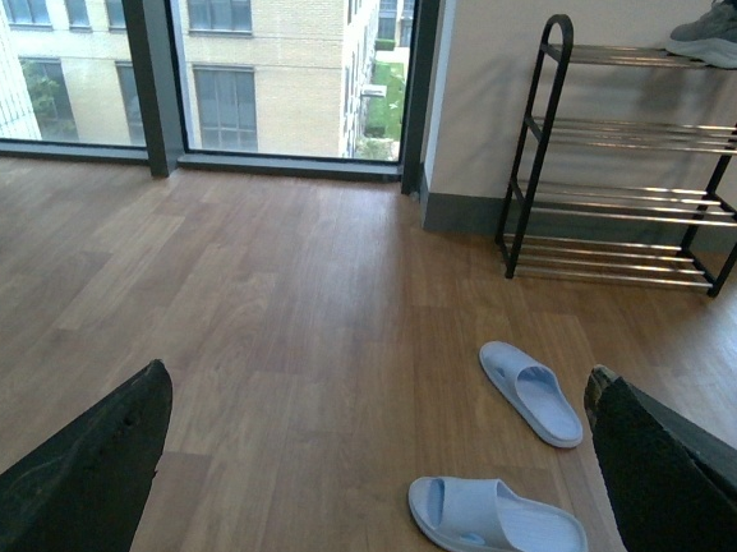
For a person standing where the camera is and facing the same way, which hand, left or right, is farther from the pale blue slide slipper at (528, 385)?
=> Left.
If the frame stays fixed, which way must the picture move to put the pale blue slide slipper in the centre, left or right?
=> Left.
